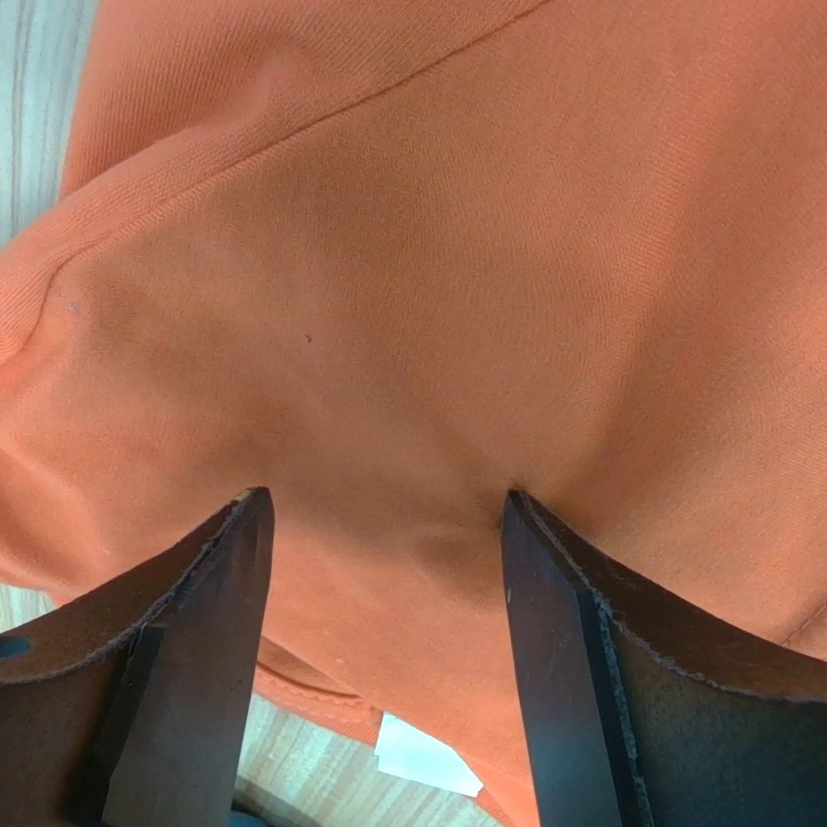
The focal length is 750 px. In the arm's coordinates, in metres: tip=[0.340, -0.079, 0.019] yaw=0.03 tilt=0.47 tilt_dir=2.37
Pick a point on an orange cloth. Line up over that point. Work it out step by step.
Orange cloth: at (643, 256)
Spot straight below the gripper: (390, 511)
Error right in the picture ≈ 0.040 m
Error up in the picture ≈ 0.057 m
Picture right, in the arm's axes = (cos(yaw), sin(yaw)) = (cos(0.03), sin(0.03)) = (1.000, 0.030)
Picture up, in the arm's axes = (-sin(yaw), cos(yaw)) = (-0.030, 1.000)
Move = error right × picture right + error up × picture up = 0.040 × (1.000, 0.030) + 0.057 × (-0.030, 1.000) = (0.038, 0.058) m
Target = tip + move = (0.340, -0.079) + (0.038, 0.058) = (0.378, -0.021) m
Distance to move = √(0.038² + 0.058²) = 0.069 m
Lined up to begin with (within 0.02 m)? 0.069 ≥ 0.02, so no
